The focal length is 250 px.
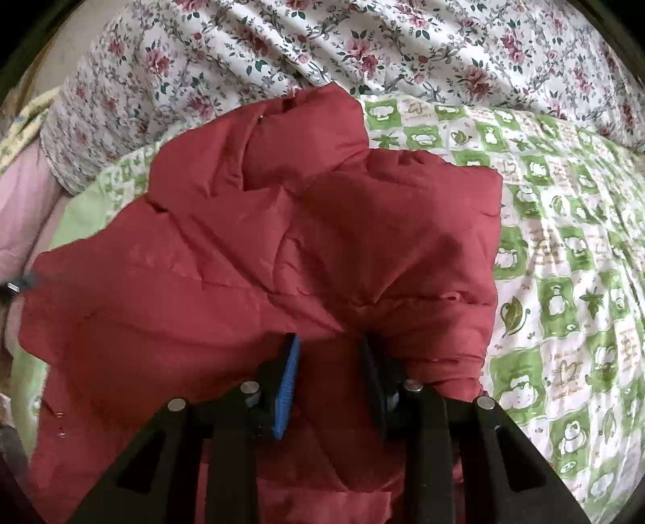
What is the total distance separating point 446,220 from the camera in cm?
10.4

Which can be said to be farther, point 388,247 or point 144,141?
point 144,141

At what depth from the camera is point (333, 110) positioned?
0.601 ft

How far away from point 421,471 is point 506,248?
168 mm

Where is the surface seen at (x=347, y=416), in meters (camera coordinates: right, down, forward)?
(0.009, 0.057, 0.089)

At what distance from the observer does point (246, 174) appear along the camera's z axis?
201 mm

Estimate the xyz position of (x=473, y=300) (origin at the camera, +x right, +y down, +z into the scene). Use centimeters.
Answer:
(6.6, 1.1, 9.7)

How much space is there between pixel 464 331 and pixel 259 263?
106 millimetres

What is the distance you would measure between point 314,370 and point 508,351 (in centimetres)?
11.6

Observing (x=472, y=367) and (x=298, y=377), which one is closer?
(x=472, y=367)

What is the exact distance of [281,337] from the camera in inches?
4.68

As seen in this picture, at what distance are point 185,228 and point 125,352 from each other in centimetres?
9.4

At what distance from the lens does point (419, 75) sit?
0.216m

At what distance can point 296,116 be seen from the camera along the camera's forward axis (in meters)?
0.187

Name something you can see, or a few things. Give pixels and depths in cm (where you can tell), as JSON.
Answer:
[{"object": "jacket", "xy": [282, 226], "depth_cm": 13.4}, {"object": "floral quilt", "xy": [363, 40]}, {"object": "checked sheet", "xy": [564, 262]}]

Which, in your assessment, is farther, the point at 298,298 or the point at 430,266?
the point at 298,298

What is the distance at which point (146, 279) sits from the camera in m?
0.134

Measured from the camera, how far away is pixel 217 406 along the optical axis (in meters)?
0.064
